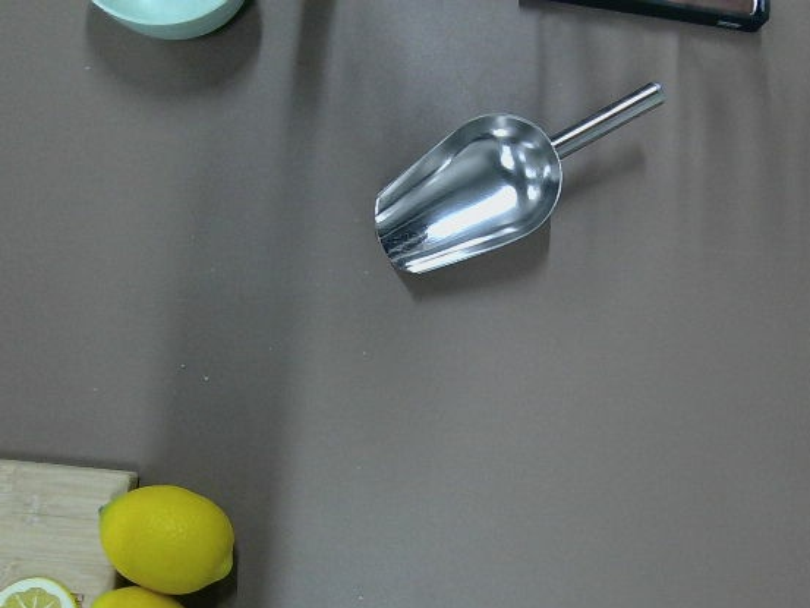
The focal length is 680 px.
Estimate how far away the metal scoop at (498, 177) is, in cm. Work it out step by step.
Actual size ~ 24.1 cm
Edges: (378, 238), (664, 94)
Apparent size = sqrt((664 - 378)**2 + (238 - 94)**2) = 320 px
Distance = focal length * actual size / apparent size = 680 * 24.1 / 320 = 51.2 cm
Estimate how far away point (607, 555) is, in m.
0.517
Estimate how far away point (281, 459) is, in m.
0.504
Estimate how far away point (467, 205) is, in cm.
51.5
